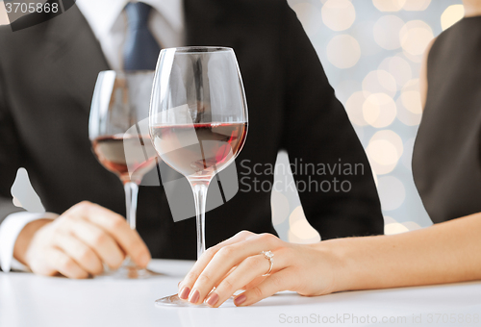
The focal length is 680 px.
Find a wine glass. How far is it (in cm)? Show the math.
Location: (197, 120)
Endpoints: (188, 305), (201, 47)
Apparent size = √((201 - 188)² + (305 - 47)²) = 258 px
Physical size ≈ 21.5 cm
Distance from the camera = focal length · physical size / apparent size = 680 · 21.5 / 258 = 56.7 cm
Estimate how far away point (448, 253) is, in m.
0.684
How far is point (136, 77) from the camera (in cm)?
68.4
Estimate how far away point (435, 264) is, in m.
0.673
